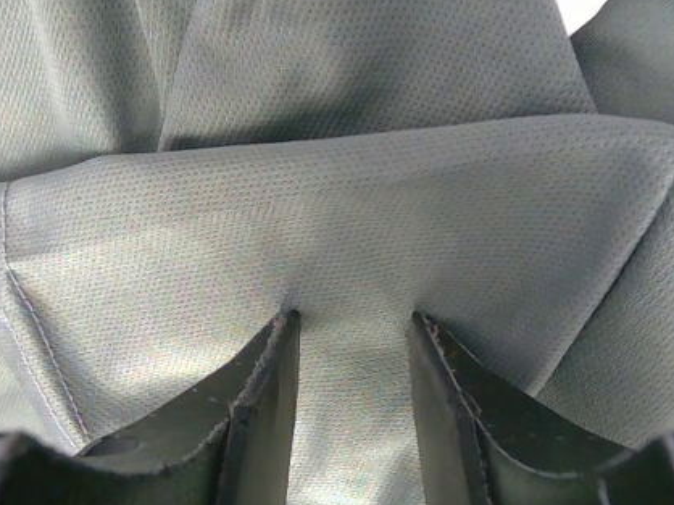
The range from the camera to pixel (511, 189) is 12.4 centimetres.
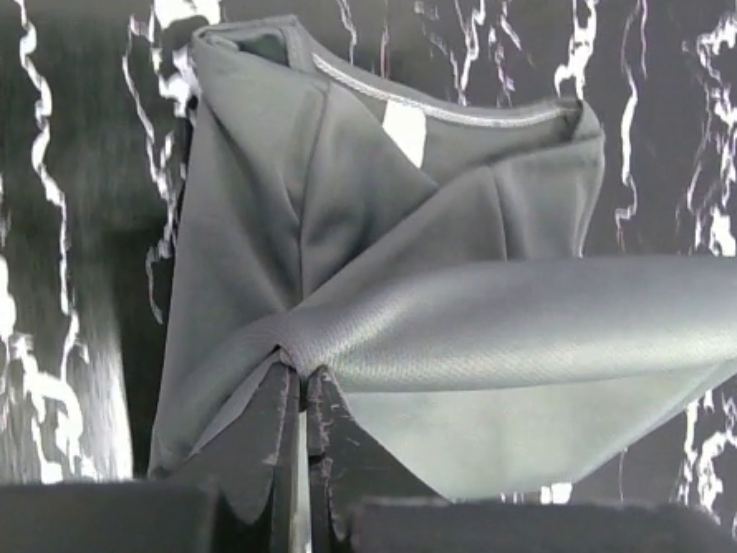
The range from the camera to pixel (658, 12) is 39.7 centimetres.
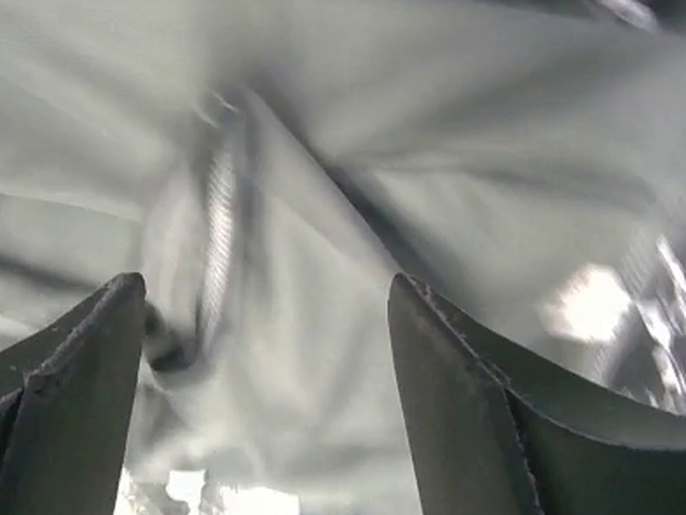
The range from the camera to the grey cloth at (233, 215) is 24.5 centimetres.
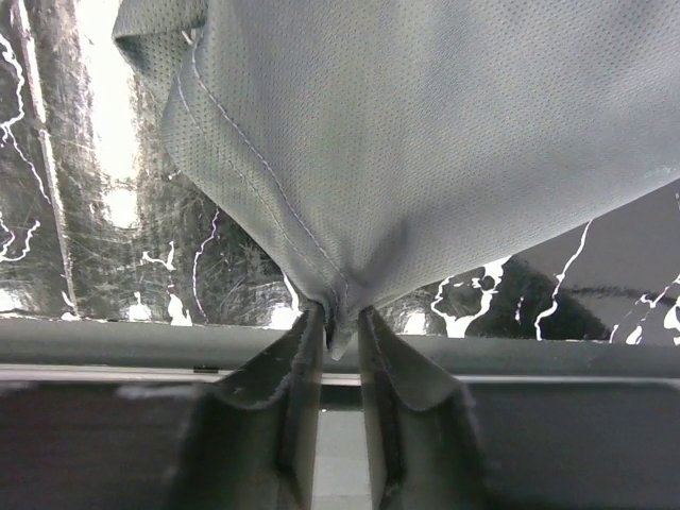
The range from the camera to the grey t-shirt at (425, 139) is 12.0 centimetres.
